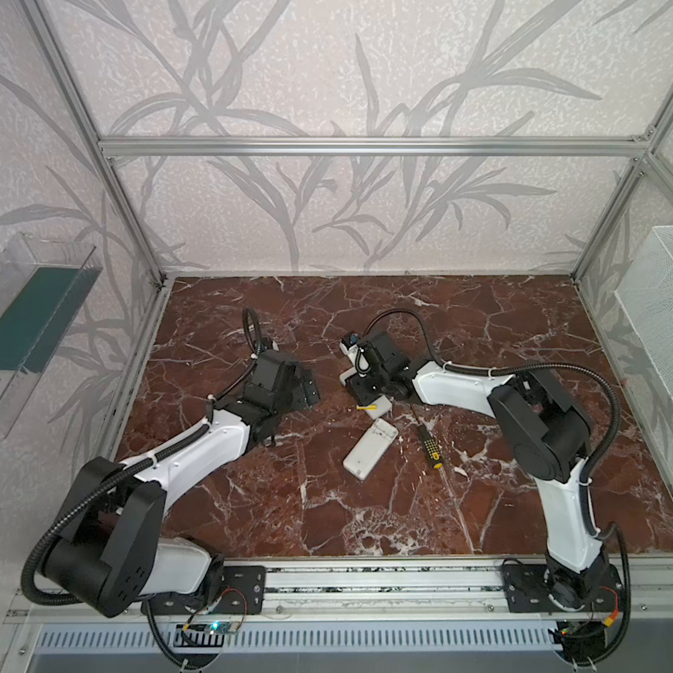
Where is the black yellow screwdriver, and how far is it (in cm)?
(434, 451), 89.6 cm
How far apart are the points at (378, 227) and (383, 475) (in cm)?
62.4
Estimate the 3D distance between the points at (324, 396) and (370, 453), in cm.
17.0
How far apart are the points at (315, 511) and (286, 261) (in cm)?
68.6
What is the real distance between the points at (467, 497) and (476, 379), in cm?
36.2
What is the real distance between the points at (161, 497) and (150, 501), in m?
0.01
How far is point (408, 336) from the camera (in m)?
1.11
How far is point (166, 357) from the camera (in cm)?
107.6
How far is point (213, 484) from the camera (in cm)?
88.0
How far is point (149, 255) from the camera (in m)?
1.20
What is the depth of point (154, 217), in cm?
113.6
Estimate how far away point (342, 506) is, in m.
0.85
